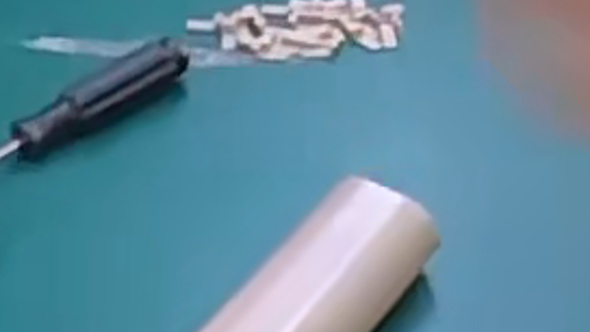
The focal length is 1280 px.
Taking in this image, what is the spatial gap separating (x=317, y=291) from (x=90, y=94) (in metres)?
0.110

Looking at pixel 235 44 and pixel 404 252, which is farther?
pixel 235 44

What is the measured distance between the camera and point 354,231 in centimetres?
32.2

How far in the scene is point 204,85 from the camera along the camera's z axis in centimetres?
40.7

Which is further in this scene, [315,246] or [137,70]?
[137,70]

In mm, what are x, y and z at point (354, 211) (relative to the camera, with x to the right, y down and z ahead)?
(15, 12, 326)

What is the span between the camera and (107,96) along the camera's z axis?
1.255 ft

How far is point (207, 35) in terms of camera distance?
422 mm

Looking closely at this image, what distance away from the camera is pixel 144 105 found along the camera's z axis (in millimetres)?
390

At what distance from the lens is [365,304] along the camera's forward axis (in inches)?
12.27

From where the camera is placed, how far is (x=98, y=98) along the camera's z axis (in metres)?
0.381

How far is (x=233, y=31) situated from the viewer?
16.59 inches

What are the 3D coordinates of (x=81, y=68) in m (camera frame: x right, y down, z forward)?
(-0.068, -0.031, 0.417)

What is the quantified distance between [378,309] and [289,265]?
0.025 meters

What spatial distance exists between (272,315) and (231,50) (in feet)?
0.443

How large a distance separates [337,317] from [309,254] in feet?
0.059

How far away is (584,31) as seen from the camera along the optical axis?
0.547ft

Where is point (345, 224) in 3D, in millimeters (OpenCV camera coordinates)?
(13, 15, 323)

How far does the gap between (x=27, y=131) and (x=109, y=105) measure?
2.6 cm

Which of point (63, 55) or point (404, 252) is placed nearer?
point (404, 252)
